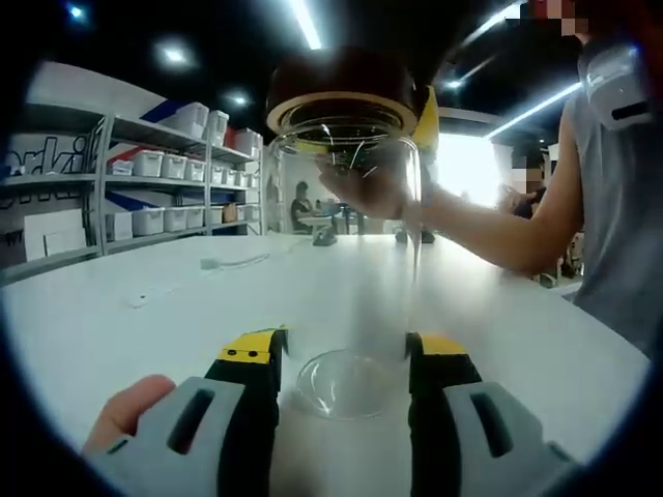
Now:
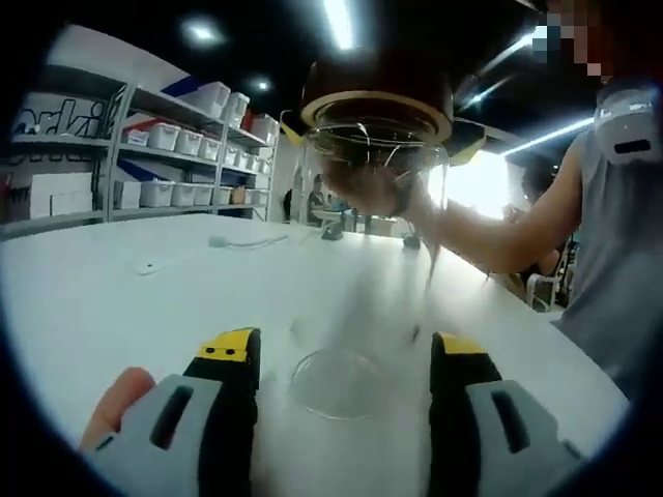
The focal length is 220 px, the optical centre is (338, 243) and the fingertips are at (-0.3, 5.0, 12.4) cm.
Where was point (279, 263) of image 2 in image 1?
[272, 278]
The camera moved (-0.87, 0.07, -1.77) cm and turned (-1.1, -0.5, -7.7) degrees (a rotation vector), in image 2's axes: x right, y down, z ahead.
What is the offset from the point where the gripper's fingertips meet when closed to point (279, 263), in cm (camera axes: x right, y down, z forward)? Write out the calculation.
Match in image 1: (272, 278)
Lens distortion: small
Without the rotation = (272, 278) rotated by (1.1, 0.5, 7.7) degrees = (270, 265)
Parallax in x = 270 - 279 = -9 px, too small to triangulate
Depth ≈ 37.4 cm
Right of the camera ≈ -10.4 cm
Down from the camera ≈ 3.5 cm
Offset = (right, down, depth) - fingertips = (-10.4, 3.5, 37.4) - (-0.3, 5.0, 12.4) = (-10.1, -1.5, 25.0) cm
Between the fingers? no
